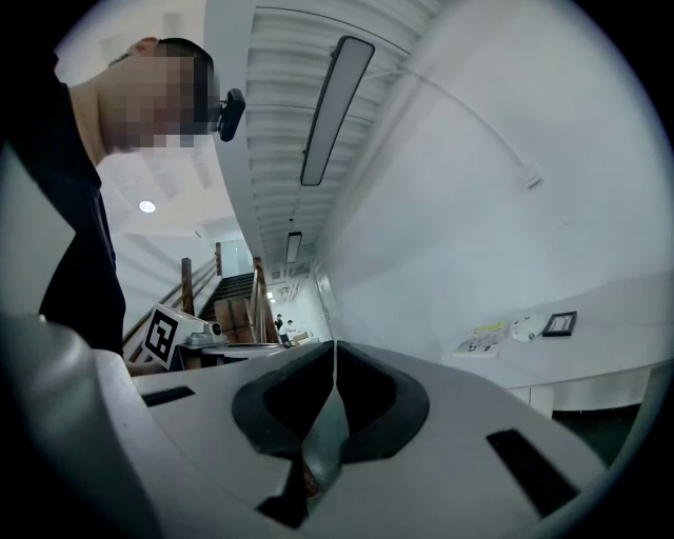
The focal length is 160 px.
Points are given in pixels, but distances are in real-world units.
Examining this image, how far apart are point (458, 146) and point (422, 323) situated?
1.31m

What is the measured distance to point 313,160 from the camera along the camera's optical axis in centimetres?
114.4

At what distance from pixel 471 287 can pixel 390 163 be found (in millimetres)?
1147

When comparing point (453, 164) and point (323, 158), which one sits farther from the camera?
point (323, 158)

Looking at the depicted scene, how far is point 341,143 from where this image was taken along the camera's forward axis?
4.654 feet

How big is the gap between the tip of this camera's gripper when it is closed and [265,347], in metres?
0.10

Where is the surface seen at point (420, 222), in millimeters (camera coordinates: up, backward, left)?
(322, -1077, -605)

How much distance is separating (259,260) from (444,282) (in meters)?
2.94

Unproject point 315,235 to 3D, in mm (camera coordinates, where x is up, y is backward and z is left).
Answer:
(640, -3219, 475)

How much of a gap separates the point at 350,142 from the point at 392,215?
0.93 metres

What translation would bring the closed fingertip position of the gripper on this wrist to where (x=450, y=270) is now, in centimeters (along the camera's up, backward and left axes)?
(2.8, -82.4, -74.7)

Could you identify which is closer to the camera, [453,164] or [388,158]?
[453,164]

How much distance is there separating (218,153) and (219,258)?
4589mm

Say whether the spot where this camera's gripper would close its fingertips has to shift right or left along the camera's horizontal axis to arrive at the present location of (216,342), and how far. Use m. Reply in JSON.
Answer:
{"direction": "left", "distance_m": 0.172}

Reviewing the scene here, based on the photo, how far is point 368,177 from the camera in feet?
4.93

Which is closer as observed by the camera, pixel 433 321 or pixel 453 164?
pixel 453 164

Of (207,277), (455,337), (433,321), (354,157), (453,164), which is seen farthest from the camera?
(207,277)

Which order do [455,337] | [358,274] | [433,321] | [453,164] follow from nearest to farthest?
[453,164], [455,337], [433,321], [358,274]

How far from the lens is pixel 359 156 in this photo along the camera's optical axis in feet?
5.04

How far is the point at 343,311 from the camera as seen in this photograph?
2783mm

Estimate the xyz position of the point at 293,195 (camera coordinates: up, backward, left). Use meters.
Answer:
(0.938, -1.957, 0.596)

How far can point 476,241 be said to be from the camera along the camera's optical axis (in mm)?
737

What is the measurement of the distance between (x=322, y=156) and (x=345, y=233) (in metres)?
1.16

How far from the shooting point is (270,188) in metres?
1.71

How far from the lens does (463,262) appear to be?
0.83 meters

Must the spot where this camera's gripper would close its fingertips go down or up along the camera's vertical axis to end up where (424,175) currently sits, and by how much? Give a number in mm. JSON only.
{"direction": "up", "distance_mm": 688}

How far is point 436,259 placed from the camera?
1.01 m
